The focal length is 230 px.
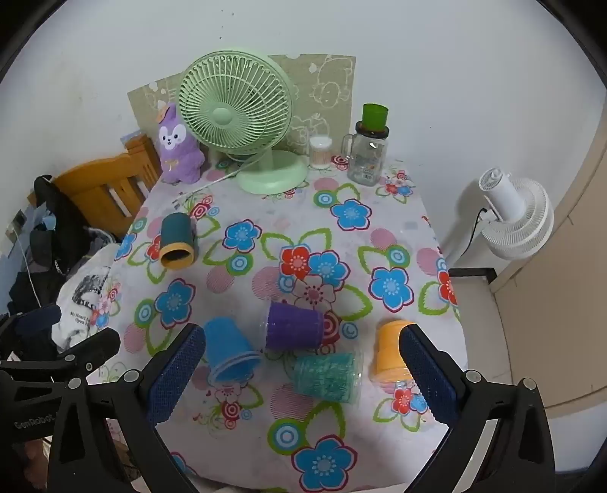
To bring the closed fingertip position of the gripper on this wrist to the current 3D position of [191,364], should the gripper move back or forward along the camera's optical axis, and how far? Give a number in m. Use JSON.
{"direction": "back", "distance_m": 0.036}

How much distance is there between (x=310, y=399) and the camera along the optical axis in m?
0.28

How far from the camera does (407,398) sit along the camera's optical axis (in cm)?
26.5

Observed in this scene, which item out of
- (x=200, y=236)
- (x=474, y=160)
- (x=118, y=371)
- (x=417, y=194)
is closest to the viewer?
(x=118, y=371)

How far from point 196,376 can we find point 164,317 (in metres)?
0.12

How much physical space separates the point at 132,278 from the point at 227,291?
0.23 metres

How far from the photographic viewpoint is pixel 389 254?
0.40m

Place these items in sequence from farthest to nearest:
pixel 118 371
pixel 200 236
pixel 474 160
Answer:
1. pixel 474 160
2. pixel 200 236
3. pixel 118 371

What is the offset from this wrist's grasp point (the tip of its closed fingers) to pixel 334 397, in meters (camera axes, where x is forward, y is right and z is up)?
(0.101, 0.036, -0.120)

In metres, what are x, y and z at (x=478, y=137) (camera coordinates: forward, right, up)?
(0.481, 0.534, 0.368)

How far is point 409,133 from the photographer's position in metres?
0.52

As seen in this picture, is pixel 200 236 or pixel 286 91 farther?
pixel 200 236

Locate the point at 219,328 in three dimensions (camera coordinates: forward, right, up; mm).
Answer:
(288, -108, -92)

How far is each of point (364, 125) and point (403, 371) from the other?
44.0cm

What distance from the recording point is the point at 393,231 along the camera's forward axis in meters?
0.43

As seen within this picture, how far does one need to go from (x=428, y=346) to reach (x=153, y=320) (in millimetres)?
412

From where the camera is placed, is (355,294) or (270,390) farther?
(355,294)

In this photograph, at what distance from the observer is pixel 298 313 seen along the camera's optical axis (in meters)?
0.29

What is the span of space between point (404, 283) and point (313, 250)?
169 millimetres

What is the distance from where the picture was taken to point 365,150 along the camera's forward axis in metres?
0.44

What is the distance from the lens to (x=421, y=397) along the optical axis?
0.862ft

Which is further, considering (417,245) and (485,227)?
(485,227)

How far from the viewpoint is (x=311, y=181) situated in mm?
525

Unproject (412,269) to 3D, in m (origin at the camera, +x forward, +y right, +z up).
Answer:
(0.384, 0.197, -0.018)

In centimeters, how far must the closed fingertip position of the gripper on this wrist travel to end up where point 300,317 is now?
16.0

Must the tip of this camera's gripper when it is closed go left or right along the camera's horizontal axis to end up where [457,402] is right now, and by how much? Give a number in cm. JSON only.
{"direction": "right", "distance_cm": 5.1}

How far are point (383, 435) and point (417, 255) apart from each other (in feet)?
1.03
